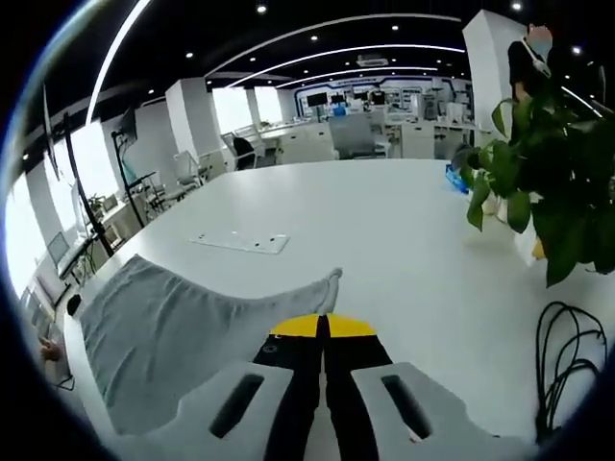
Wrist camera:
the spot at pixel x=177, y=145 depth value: 140.8 in
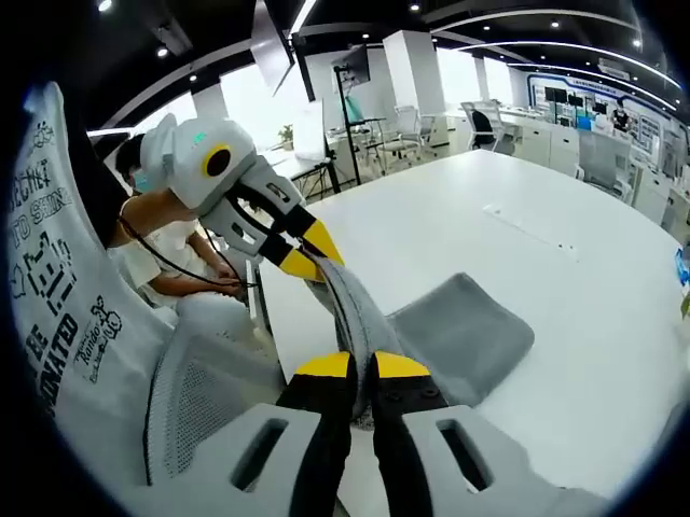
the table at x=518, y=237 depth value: 16.8 in
